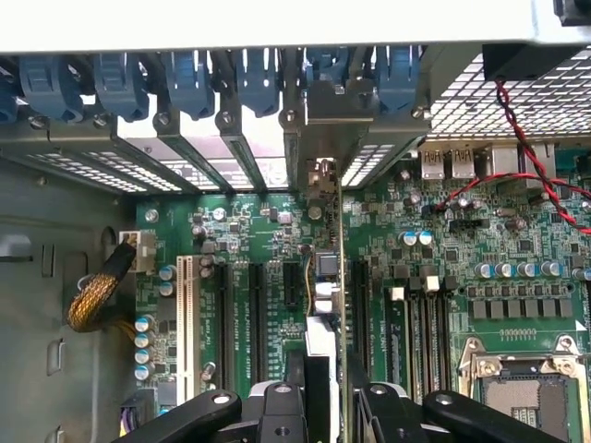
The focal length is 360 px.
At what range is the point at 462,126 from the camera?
6.81 inches

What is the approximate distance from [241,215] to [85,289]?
0.315 feet

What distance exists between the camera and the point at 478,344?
0.709 feet

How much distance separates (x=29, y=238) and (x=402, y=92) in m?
0.150

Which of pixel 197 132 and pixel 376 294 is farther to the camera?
pixel 376 294

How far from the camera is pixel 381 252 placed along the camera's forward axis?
222mm

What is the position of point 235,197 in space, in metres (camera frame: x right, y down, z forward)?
(-0.037, -0.017, 0.225)

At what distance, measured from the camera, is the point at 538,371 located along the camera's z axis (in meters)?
0.214

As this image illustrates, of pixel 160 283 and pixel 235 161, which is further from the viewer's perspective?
pixel 160 283

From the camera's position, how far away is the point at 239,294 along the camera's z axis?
0.220 meters

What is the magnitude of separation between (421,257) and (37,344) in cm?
20.0

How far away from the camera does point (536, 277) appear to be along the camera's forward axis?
22.0 centimetres

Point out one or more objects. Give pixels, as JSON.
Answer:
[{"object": "gpu", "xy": [339, 277]}]

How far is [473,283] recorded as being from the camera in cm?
22.0

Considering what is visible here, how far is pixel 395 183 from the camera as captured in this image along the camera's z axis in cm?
22.5

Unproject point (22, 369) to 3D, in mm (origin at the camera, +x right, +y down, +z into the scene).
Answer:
(-106, 56, 140)

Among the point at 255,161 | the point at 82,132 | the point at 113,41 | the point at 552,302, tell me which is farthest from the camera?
the point at 552,302

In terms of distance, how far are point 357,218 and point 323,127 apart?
11.5 cm
